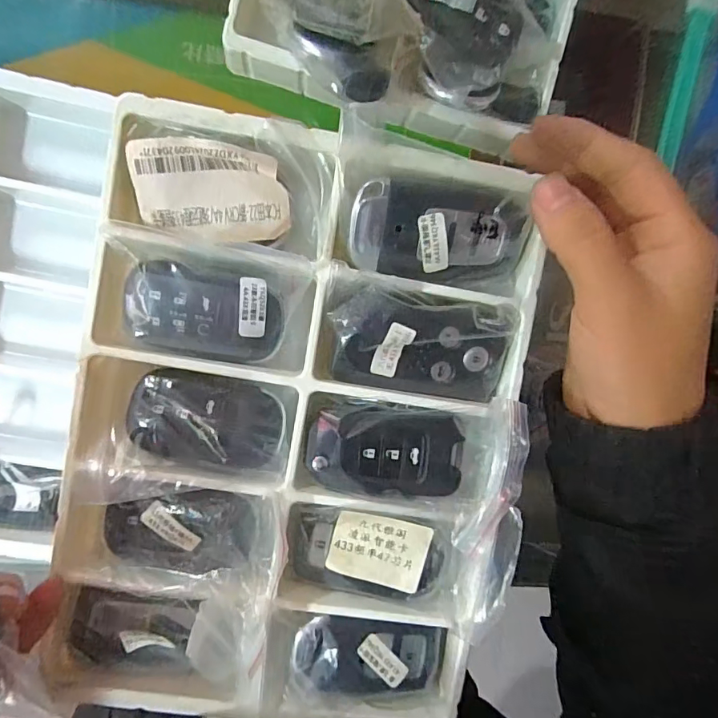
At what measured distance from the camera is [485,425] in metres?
0.19

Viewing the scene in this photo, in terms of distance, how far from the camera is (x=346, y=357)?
0.618ft

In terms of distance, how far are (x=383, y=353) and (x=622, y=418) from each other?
0.09m

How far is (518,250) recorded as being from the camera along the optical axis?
197 mm

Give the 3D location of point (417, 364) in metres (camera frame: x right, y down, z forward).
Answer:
(0.024, 0.002, 0.194)

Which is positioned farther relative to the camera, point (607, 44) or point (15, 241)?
point (607, 44)

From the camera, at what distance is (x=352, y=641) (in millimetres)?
198

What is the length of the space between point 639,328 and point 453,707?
0.17 meters

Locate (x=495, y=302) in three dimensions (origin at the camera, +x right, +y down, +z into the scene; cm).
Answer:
(5.5, -2.3, 19.0)

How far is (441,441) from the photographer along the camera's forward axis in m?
0.19

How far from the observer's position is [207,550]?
0.615 ft

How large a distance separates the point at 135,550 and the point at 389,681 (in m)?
0.12

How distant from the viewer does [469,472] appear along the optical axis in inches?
7.71

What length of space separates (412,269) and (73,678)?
8.49 inches

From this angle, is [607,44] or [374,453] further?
[607,44]

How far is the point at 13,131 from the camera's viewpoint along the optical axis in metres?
0.25

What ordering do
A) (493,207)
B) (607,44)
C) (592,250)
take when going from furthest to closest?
(607,44)
(493,207)
(592,250)

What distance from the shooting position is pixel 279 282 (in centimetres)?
19.3

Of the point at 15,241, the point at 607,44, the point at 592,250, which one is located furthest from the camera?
the point at 607,44

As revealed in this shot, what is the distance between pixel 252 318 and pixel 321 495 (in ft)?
0.25

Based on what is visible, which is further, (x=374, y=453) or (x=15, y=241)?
(x=15, y=241)

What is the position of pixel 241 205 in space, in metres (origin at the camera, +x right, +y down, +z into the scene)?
(-0.046, -0.060, 0.183)

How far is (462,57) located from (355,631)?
0.27 meters
